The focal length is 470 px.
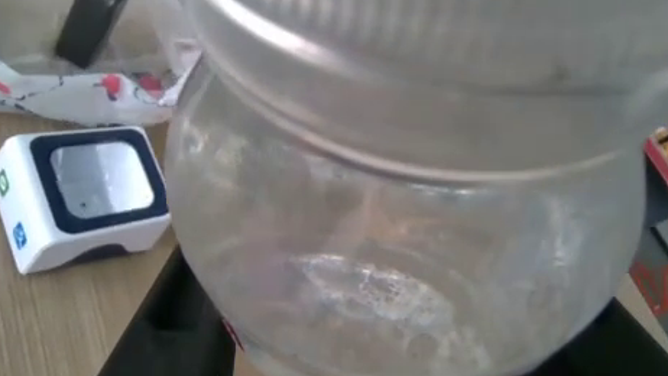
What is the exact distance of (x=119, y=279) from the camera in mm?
390

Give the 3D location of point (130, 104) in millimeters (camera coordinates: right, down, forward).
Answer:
(-182, -74, 420)

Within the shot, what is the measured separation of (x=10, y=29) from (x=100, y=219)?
0.750 feet

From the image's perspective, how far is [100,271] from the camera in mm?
382

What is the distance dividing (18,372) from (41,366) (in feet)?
0.047

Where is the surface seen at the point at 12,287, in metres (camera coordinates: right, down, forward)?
(-0.234, 0.072, 0.330)

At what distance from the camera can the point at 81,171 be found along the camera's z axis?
1.162ft

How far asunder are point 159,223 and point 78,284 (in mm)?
78

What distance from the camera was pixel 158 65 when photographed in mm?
532

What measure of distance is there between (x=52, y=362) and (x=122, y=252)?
0.100 metres

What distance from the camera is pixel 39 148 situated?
1.115 feet

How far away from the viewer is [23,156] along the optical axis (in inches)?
13.03

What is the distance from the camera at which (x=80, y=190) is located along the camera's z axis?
34.6cm

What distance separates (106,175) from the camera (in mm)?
365

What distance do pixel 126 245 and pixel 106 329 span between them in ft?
0.225

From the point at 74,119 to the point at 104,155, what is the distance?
0.071 meters

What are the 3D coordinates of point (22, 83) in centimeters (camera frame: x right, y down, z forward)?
(-23.7, -8.0, 35.2)

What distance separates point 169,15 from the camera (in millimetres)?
523
